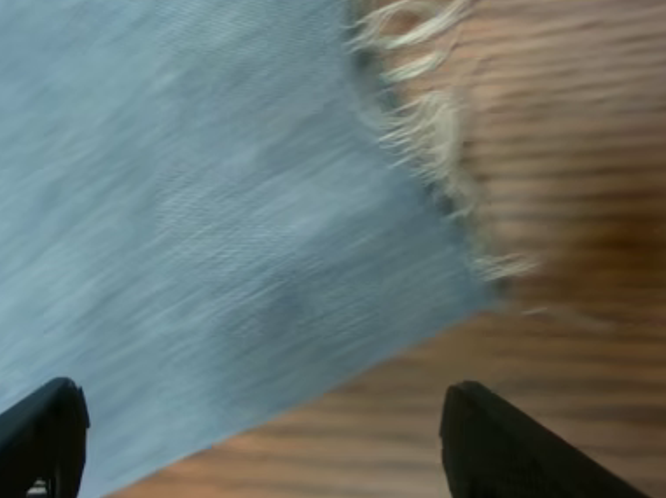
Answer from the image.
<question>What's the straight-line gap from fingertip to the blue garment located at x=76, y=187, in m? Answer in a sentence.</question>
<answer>I estimate 0.117m.</answer>
